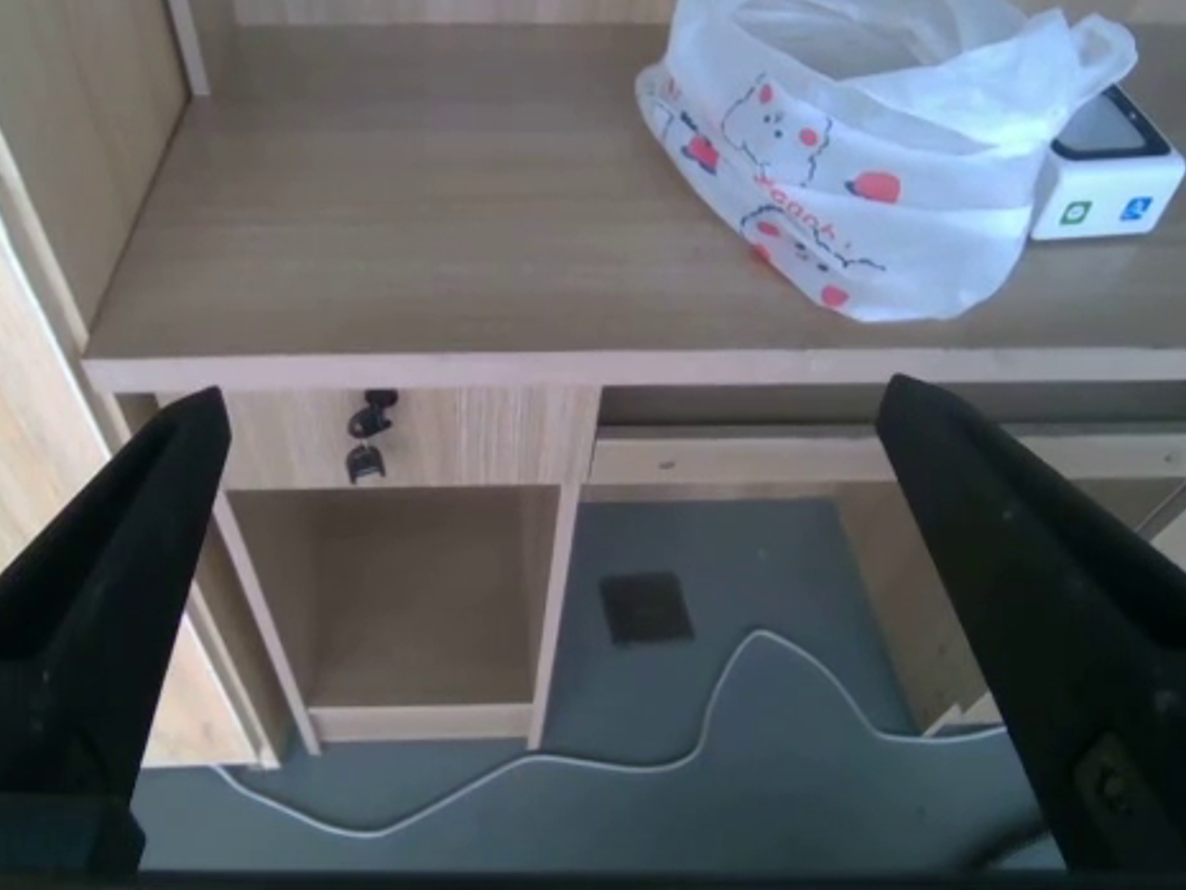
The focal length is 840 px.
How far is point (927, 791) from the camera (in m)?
0.97
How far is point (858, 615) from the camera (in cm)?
109.7
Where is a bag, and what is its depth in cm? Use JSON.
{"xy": [881, 138], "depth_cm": 44.9}
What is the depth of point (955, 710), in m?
0.94
